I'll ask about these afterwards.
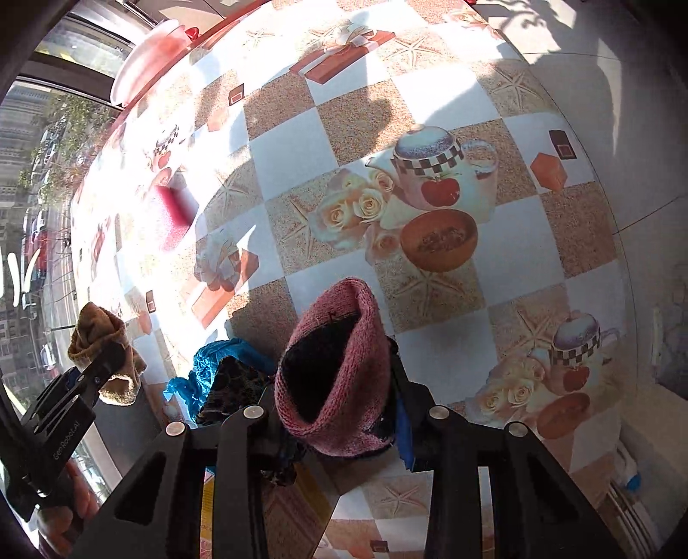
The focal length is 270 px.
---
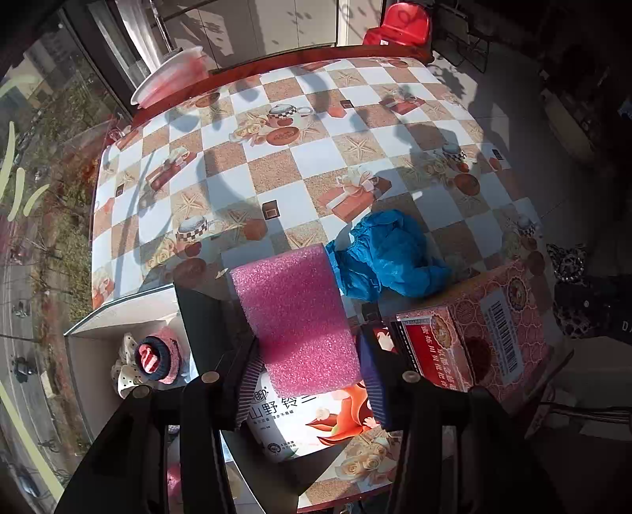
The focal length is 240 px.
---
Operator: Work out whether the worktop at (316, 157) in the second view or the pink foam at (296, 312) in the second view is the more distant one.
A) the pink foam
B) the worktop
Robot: B) the worktop
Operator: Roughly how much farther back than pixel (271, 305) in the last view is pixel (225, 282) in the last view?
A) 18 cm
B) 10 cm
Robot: A) 18 cm
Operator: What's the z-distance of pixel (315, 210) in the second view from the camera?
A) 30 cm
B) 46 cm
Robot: A) 30 cm
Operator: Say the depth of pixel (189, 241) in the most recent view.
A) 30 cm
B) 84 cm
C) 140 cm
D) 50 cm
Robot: A) 30 cm
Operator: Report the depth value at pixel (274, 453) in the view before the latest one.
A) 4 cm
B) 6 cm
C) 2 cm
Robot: B) 6 cm
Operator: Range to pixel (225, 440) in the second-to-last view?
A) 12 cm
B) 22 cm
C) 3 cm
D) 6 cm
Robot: D) 6 cm
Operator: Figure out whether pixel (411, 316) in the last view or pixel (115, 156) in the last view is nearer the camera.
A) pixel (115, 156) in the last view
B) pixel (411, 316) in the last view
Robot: B) pixel (411, 316) in the last view
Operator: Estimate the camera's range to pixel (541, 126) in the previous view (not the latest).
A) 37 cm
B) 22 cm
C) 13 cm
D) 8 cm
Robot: C) 13 cm
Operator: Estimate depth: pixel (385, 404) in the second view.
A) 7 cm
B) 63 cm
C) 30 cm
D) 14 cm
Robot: A) 7 cm
